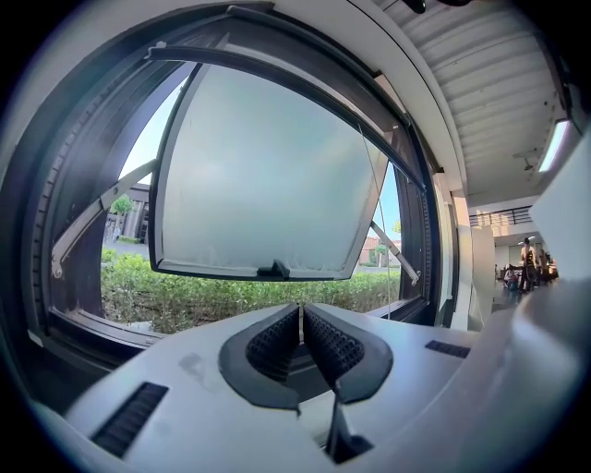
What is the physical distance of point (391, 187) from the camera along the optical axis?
0.544 meters

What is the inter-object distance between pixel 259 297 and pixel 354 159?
3.646 ft

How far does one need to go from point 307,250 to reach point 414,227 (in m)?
0.428

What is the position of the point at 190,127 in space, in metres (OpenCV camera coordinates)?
(-0.301, -0.300, 0.272)

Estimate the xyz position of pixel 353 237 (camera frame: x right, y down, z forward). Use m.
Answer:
(0.256, 0.012, 0.632)

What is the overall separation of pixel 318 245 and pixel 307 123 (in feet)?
1.501

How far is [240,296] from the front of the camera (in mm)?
990

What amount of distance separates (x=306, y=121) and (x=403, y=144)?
45.0 centimetres

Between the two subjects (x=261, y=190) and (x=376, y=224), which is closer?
(x=261, y=190)

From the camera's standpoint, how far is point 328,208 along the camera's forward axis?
53.3 centimetres

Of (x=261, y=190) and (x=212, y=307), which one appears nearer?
(x=261, y=190)

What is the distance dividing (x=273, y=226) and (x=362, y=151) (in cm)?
49.6

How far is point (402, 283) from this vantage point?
1.508ft

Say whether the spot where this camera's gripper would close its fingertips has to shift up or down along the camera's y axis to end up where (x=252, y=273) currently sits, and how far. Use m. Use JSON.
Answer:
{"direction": "down", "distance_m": 0.078}

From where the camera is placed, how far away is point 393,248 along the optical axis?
492 mm

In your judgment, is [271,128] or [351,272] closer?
[271,128]

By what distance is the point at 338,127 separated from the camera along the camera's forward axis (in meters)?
0.451

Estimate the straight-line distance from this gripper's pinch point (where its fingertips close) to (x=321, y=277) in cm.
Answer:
49.3

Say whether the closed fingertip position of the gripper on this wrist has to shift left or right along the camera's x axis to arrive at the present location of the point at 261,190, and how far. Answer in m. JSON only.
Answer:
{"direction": "left", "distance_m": 0.124}

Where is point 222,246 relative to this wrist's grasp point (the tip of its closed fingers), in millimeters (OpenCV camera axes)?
(-251, -19, 299)

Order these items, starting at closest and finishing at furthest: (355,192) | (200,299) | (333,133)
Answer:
(333,133), (355,192), (200,299)

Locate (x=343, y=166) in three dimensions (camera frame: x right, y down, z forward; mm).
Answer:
(176, -273, 509)

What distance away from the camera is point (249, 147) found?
363 mm

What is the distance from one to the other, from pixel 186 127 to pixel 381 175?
751 mm

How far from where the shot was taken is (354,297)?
1.738m

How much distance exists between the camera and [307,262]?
1.841ft

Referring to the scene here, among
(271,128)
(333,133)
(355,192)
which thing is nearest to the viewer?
(271,128)
